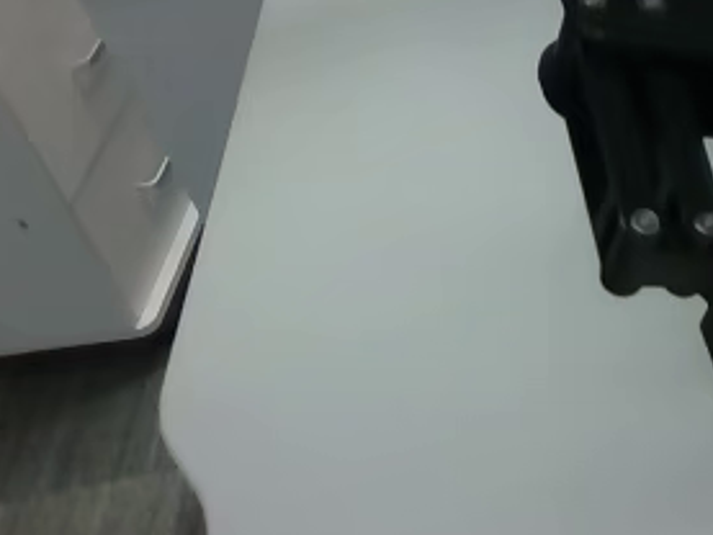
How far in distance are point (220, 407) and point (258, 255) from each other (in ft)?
0.203

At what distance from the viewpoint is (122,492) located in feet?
5.360

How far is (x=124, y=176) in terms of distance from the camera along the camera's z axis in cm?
170.9

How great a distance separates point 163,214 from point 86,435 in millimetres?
256

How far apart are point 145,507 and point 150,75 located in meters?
0.826

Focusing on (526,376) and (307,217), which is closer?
(526,376)

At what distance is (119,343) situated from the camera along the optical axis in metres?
1.812

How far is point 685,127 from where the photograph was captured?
0.242m

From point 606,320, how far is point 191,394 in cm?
11.5

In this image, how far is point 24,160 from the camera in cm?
155.4

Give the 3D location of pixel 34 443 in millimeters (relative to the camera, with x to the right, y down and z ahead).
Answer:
(-341, 188, 1737)

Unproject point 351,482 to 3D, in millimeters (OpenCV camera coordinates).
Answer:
(-1, 53, 386)

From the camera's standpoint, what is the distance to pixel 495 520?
1.183 feet

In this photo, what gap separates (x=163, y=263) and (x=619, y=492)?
4.694ft

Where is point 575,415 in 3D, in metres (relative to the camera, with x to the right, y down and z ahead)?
(0.053, 0.036, 0.377)

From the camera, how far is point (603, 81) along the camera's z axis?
0.245 m

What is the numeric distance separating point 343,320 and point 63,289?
1276 millimetres

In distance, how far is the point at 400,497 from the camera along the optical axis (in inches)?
14.80

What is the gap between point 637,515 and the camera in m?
0.347
